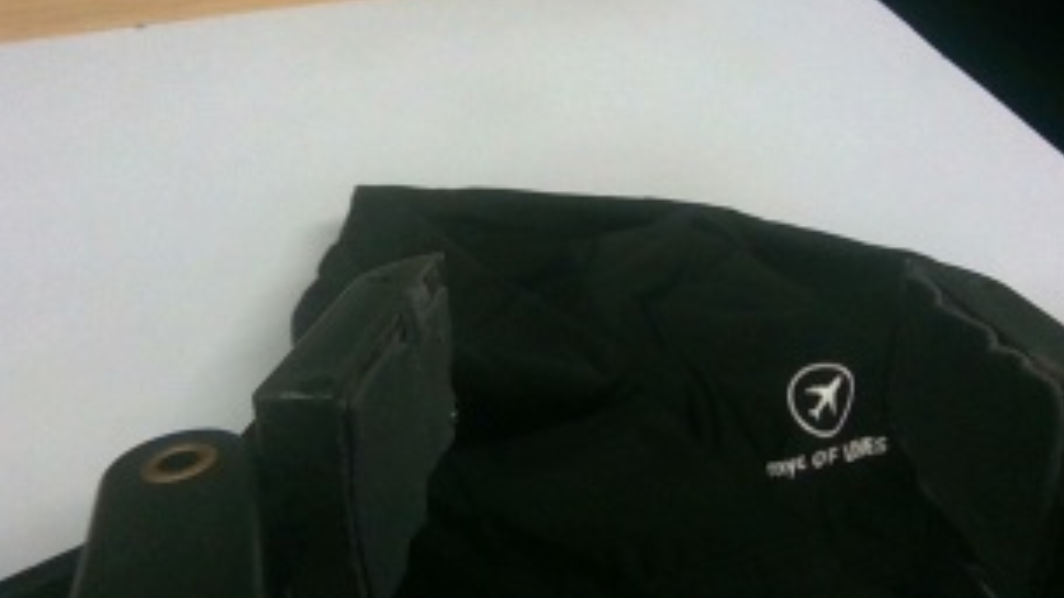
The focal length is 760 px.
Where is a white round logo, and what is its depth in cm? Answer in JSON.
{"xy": [820, 382], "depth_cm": 25.2}
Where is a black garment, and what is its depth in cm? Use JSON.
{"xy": [677, 550], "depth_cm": 20.8}
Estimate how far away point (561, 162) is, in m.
0.307
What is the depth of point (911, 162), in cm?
37.5
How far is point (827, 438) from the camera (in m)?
0.242
